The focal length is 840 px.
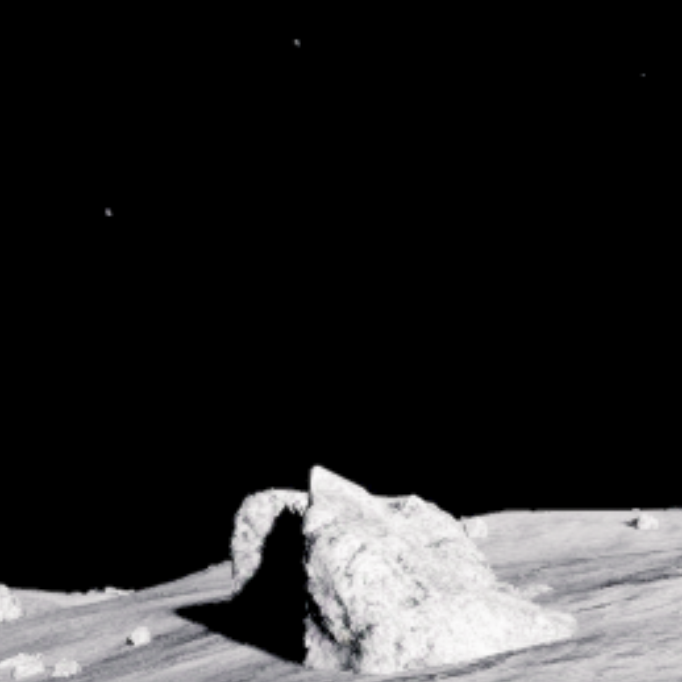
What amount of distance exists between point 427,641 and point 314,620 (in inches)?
179

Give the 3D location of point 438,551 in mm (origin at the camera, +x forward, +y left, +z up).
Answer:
(36099, -4223, -9652)

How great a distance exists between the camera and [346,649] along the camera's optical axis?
2712cm

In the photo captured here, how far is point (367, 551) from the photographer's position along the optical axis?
90.7 feet

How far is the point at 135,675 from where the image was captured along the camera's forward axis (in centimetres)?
3599

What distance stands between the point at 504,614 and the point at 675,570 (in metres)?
12.5

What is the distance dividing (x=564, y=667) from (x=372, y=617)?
20.7ft

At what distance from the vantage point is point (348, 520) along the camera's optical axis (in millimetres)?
29734

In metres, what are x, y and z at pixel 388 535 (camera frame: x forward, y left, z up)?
(29.23, -1.65, -7.26)

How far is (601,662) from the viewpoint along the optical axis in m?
23.0

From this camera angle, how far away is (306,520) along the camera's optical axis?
29604mm

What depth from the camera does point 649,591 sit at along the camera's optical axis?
31060mm

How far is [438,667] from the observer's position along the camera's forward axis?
2513 centimetres

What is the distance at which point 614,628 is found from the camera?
1055 inches

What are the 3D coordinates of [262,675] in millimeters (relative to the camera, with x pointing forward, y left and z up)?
(28632, 2847, -12309)
